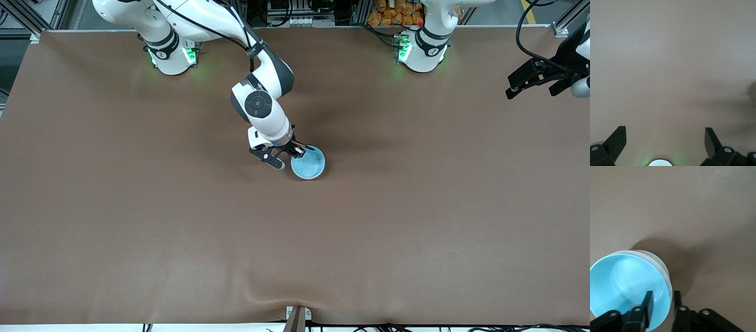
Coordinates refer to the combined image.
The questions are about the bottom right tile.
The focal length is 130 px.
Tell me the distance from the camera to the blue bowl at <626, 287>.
20.9 centimeters.
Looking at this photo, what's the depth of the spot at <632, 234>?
20.5 centimeters.
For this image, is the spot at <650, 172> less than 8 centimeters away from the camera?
No.
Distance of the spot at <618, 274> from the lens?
20.2 centimeters.
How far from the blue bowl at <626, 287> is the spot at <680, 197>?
15.8 centimeters.
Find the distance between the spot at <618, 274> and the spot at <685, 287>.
10.6 centimeters.
